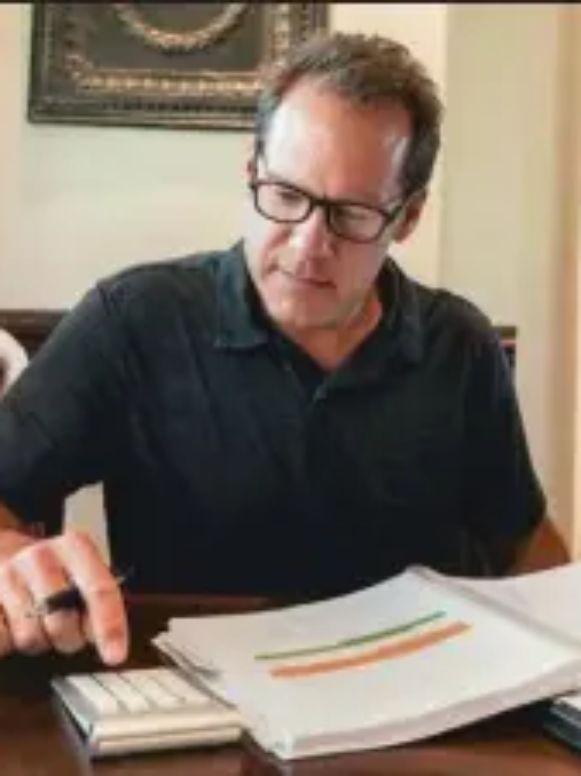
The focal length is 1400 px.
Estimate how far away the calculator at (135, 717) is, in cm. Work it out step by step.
Edges: (71, 726), (234, 709)
Real size ≈ 9.3 cm
Size in the image = √((234 − 71)² + (726 − 709)²) = 164 px
Depth = focal length × real size / size in the image = 1400 × 9.3 / 164 = 79.4 cm
